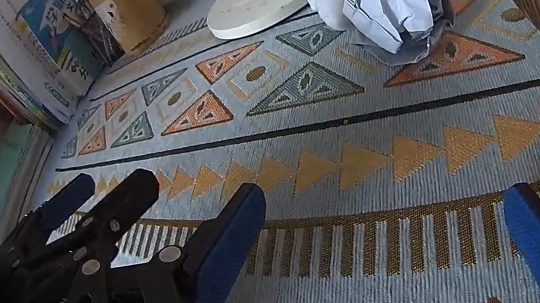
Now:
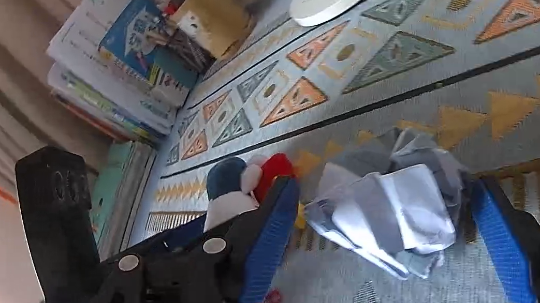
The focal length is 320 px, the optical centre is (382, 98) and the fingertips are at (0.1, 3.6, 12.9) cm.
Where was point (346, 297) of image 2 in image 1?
out of view
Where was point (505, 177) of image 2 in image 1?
[404, 217]
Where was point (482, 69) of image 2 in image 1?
[389, 112]
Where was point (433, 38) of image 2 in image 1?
[344, 74]
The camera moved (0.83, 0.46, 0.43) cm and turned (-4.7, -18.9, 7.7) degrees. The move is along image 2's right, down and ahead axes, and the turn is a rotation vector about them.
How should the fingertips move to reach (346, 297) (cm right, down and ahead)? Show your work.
Match in image 1: out of view, so can't triangulate
Estimated depth ≈ 13.3 cm
Right of the camera ≈ -1.7 cm
Down from the camera ≈ 9.7 cm
From the fingertips = (right, down, depth) - fingertips = (-1.7, 9.7, 13.3) - (0.1, 3.6, 12.9) = (-1.8, 6.1, 0.4) cm
Between the fingers? no
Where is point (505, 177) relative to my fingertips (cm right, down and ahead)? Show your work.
Match in image 1: (404, 217)
Lens distortion: too large to triangulate
Estimated depth ≈ 12.4 cm
Right of the camera ≈ 5.1 cm
Down from the camera ≈ 3.3 cm
From the fingertips = (right, down, depth) - fingertips = (5.1, 3.3, 12.4) - (0.1, 3.6, 12.9) = (5.0, -0.3, -0.5) cm
Between the fingers? no
